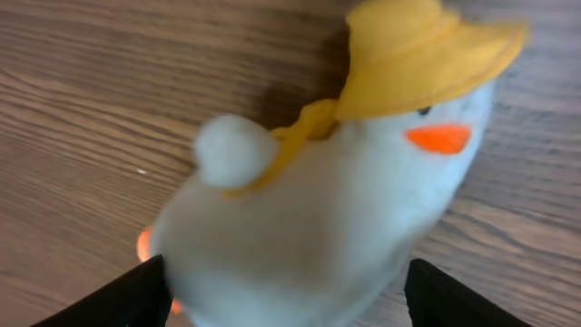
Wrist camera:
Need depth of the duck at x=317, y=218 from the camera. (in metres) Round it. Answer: about 0.08 metres
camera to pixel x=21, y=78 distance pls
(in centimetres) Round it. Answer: about 18 centimetres
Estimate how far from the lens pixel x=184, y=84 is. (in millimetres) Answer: about 150 millimetres
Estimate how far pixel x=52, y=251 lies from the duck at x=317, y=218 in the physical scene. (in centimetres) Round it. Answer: about 24 centimetres
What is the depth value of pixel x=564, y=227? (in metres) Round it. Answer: about 0.12 metres
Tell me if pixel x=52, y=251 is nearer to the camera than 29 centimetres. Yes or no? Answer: yes
